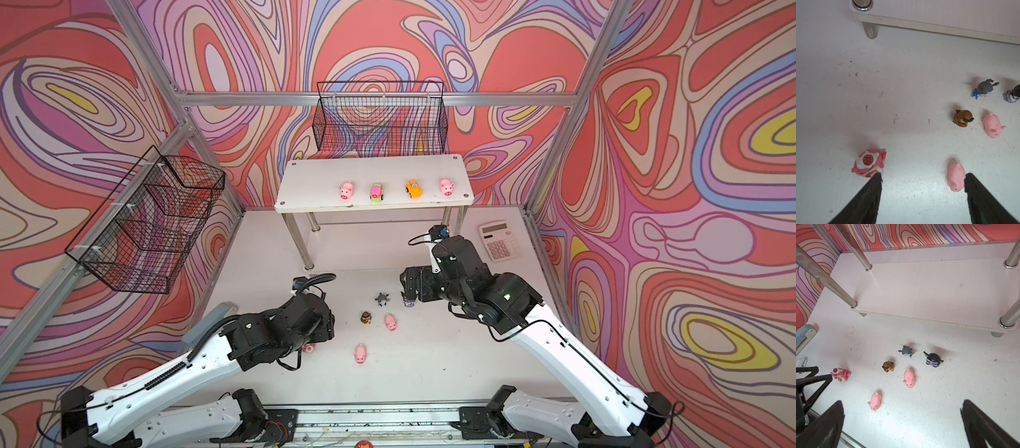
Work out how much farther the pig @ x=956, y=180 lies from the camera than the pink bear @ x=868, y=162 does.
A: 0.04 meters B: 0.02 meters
A
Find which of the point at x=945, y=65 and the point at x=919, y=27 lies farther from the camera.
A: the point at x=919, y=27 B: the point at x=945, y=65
B
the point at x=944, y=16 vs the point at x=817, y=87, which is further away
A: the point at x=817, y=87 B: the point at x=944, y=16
A
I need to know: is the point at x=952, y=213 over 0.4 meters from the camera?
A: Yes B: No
B
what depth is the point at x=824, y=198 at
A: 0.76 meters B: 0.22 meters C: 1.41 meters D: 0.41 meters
B
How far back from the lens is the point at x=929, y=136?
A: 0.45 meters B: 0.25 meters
B
